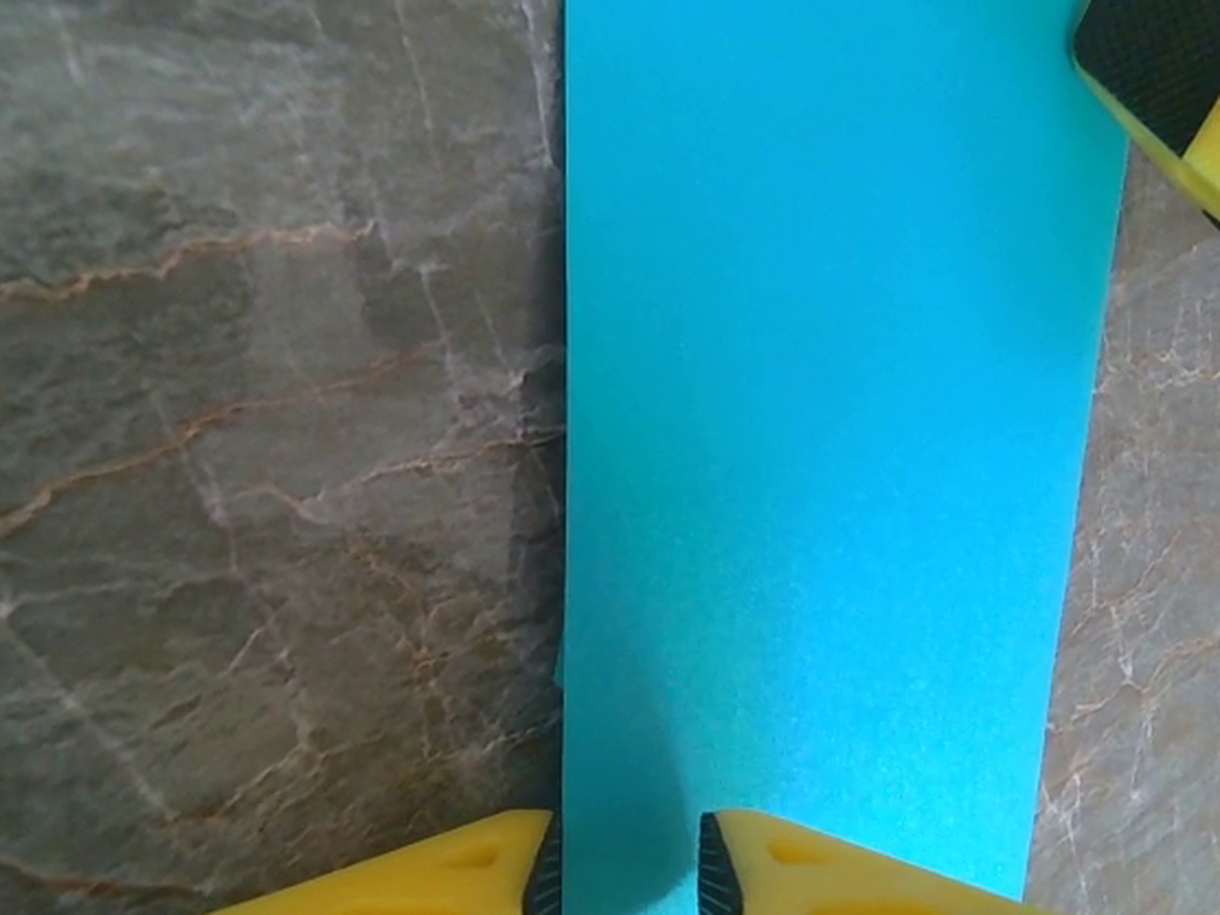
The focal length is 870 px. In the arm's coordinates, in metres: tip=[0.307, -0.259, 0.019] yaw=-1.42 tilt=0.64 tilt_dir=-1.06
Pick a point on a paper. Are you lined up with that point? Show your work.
Paper: pixel (843, 207)
Where the gripper would land if lowered vertically: (605, 825)
Offset right in the image ≈ 0.034 m
Offset up in the image ≈ 0.068 m
Image right, in the arm's axes = (cos(yaw), sin(yaw)) = (cos(-1.42), sin(-1.42)) = (0.150, -0.989)
Image up, in the arm's axes = (-sin(yaw), cos(yaw)) = (0.989, 0.150)
Move = offset right × image right + offset up × image up = 0.034 × (0.150, -0.989) + 0.068 × (0.989, 0.150) = (0.072, -0.023) m
New position = tip + move = (0.307, -0.259) + (0.072, -0.023) = (0.379, -0.282) m
Length of the move = √(0.072² + (-0.023)²) = 0.076 m
Lined up (within 0.02 m)? 0.076 ≥ 0.02, so no
